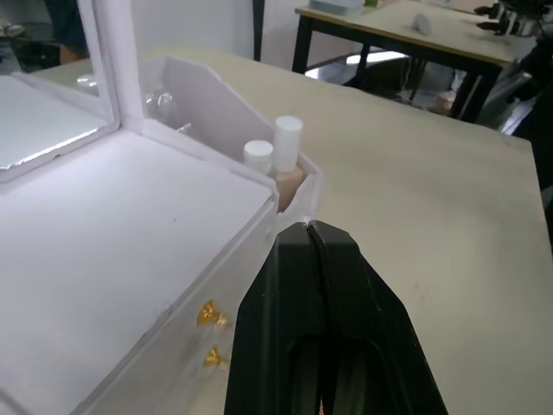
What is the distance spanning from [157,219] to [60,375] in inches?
3.24

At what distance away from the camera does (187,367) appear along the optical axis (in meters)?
0.18

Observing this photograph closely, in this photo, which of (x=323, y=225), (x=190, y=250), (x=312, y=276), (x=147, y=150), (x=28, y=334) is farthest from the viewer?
(x=147, y=150)

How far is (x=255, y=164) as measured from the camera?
25.3 centimetres

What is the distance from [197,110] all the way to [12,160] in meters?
0.17

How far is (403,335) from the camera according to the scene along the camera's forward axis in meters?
0.06

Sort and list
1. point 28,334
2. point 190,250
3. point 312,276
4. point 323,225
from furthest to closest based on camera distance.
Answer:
point 190,250 > point 28,334 > point 323,225 > point 312,276

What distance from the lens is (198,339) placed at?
0.574 ft

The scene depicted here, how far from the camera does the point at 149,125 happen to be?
0.23 meters

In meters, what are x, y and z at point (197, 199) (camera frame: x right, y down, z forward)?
(-0.045, -0.004, 0.193)

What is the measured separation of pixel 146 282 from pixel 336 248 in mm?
102

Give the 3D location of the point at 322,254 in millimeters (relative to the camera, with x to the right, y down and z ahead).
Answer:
(10, 10, 73)

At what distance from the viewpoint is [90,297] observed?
0.14 m

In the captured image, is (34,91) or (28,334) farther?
(34,91)

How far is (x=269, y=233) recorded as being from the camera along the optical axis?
219 mm

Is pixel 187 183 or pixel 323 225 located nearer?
pixel 323 225

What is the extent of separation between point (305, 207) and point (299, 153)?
2.08 inches

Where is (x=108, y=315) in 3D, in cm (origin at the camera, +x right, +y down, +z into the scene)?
(-6.5, 4.2, 13.1)

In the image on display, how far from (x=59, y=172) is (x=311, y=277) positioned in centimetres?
18.8

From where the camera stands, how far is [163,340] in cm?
14.3

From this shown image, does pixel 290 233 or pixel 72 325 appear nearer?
pixel 290 233

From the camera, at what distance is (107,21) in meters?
0.20

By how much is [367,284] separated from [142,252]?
12.2 centimetres
